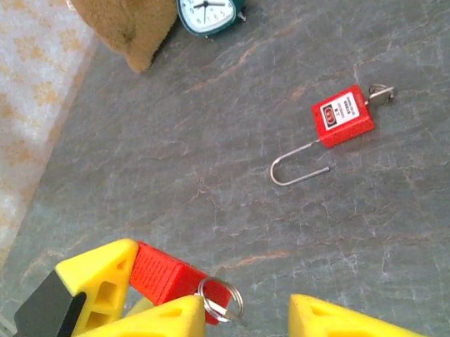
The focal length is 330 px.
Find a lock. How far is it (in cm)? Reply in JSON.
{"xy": [341, 116], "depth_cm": 27.8}
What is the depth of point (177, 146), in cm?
42.4
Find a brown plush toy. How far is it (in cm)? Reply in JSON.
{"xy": [132, 22], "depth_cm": 48.3}
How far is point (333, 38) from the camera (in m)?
0.340
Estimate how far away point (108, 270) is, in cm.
15.2
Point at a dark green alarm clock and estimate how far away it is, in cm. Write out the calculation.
Pixel: (206, 12)
Endpoints: (178, 14), (243, 14)
Apparent size = 243 − 178 = 65 px
Actual size ≈ 8.8 cm
Distance = focal length × actual size ÷ apparent size = 330 × 8.8 ÷ 65 = 44.7 cm
